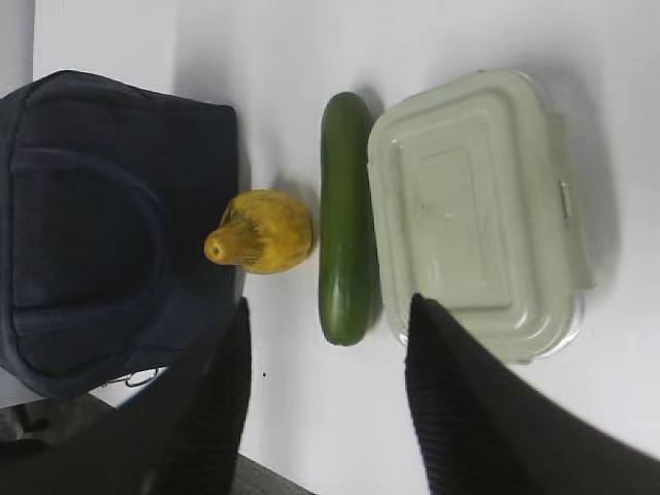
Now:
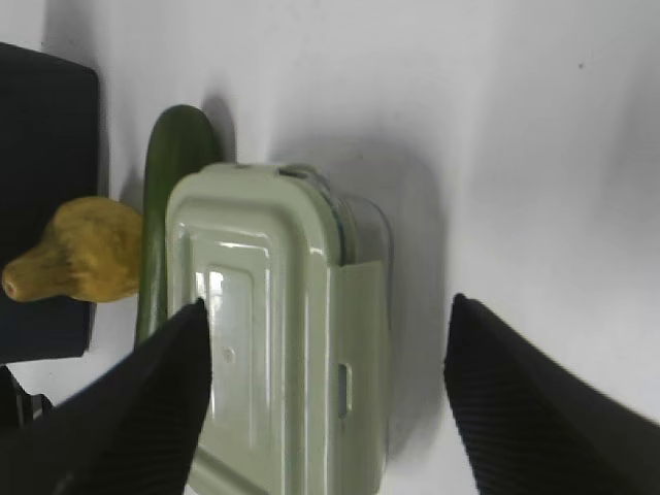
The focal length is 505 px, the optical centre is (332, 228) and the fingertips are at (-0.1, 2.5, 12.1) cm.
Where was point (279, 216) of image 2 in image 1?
[494, 92]
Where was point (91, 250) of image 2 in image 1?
[272, 219]
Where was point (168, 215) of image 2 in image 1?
[371, 143]
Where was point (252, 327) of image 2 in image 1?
[472, 185]
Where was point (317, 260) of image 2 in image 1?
[530, 110]
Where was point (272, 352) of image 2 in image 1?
[498, 190]
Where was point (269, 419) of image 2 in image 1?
[502, 238]
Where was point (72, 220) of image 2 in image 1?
[250, 202]
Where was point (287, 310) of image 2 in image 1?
[509, 154]
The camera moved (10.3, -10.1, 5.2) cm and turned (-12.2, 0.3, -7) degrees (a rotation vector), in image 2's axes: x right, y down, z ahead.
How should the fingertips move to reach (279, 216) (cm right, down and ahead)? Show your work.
Match in image 1: (494, 92)
Lens distortion: small
With the camera's turn undone = (494, 92) rotated by (12.2, -0.3, 7) degrees = (528, -8)
Shift in x = 528 - 279 = 249 px
Pixels from centre = 528 - 332 = 196 px
Depth = (focal length * move right - pixels from centre * move ahead) / shift = (505 * 10.3 - 196 * 5.2) / 249 = (5201.5 - 1019.2) / 249 = 4182.3 / 249 = 16.8 cm
Right of the camera = (x - centre x) * depth / focal length = (279 - 332) * 16.8 / 505 = -1.8 cm
Down from the camera = (y - centre y) * depth / focal length = (216 - 228) * 16.8 / 505 = -0.4 cm
From the fingertips = (right, down, depth) - fingertips = (-1.8, -0.4, 16.8) - (-0.1, 2.5, 12.1) = (-1.7, -2.9, 4.7) cm
Is that point where the fingertips would close? no
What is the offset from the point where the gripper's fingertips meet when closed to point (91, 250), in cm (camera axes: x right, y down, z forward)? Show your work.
Match in image 1: (272, 219)
Lens distortion: small
With the camera's turn undone = (272, 219) rotated by (12.2, -0.3, 7) degrees = (276, 102)
Shift in x = 276 - 91 = 185 px
Pixels from centre = 276 - 332 = -56 px
Depth = (focal length * move right - pixels from centre * move ahead) / shift = (505 * 10.3 - (-56) * 5.2) / 185 = (5201.5 - (-291.2)) / 185 = 5492.7 / 185 = 29.7 cm
Right of the camera = (x - centre x) * depth / focal length = (91 - 332) * 29.7 / 505 = -14.2 cm
Down from the camera = (y - centre y) * depth / focal length = (250 - 228) * 29.7 / 505 = 1.3 cm
From the fingertips = (right, down, depth) - fingertips = (-14.2, 1.3, 29.7) - (-0.1, 2.5, 12.1) = (-14.1, -1.2, 17.6) cm
Is that point where the fingertips would close? no
